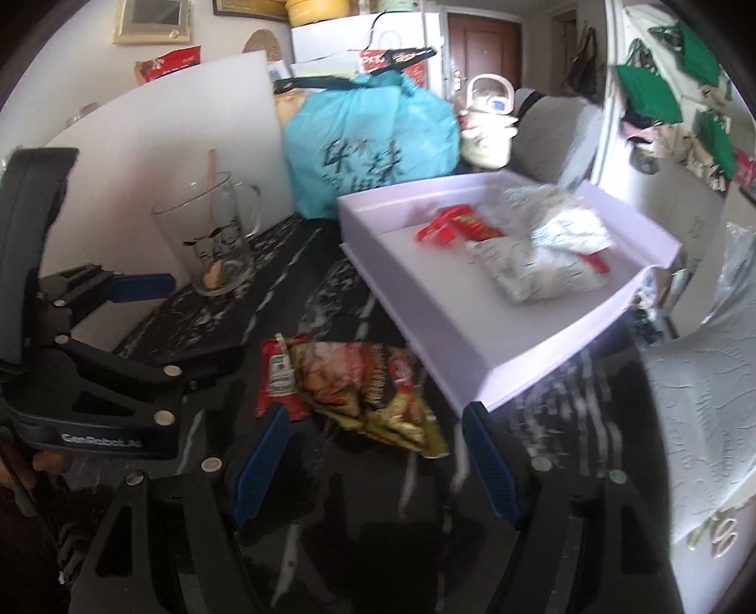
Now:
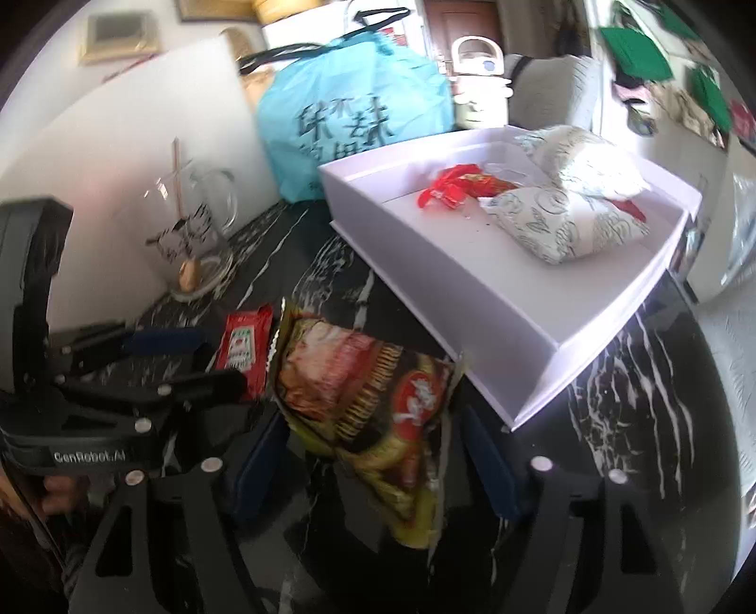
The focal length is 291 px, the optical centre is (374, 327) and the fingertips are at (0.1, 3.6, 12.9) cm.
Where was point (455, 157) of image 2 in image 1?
[454, 197]
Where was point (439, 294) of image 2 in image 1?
[424, 322]
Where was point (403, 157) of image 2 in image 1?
[409, 195]
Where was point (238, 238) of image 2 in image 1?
[256, 244]
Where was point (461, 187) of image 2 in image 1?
[454, 227]
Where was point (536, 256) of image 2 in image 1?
[505, 295]
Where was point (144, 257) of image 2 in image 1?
[174, 251]
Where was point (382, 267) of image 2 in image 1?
[381, 291]
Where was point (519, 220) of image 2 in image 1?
[495, 265]
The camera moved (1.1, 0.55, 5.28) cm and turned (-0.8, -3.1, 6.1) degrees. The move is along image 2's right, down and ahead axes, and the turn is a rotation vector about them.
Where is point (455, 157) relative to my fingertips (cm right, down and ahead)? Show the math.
In image 1: (454, 197)
Lens distortion: too large to triangulate
Depth ~ 25.3 cm
Right of the camera ~ 8.3 cm
Down from the camera ~ -17.5 cm
Offset = (right, down, depth) - fingertips = (8.3, -17.5, 25.3) - (0.1, 3.6, 12.9) = (8.2, -21.1, 12.4) cm
Between the fingers? no
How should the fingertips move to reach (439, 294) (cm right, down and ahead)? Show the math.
In image 1: (424, 322)
Lens distortion: small
With the camera's turn undone = (424, 322) rotated by (0.8, 3.1, -6.1) degrees = (439, 312)
Disparity in y = 312 - 294 = 18 px
Pixels from centre = 312 - 327 = -15 px
Depth = (focal length * move down - pixels from centre * move ahead) / disparity = (291 * 0.55 - (-15) * 5.28) / 18 = (160.05 - (-79.2)) / 18 = 239.25 / 18 = 13.3 cm
Right of the camera = (x - centre x) * depth / focal length = (439 - 374) * 13.3 / 291 = 3.0 cm
Down from the camera = (y - centre y) * depth / focal length = (294 - 327) * 13.3 / 291 = -1.5 cm
Offset = (right, down, depth) - fingertips = (3.0, -1.5, 13.3) - (0.1, 3.6, 12.9) = (2.9, -5.1, 0.4) cm
Between the fingers? no
